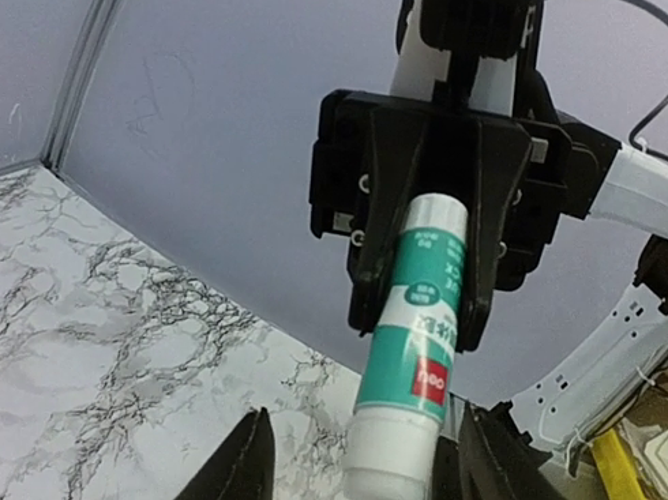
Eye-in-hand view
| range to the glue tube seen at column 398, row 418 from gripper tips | 1.8 cm |
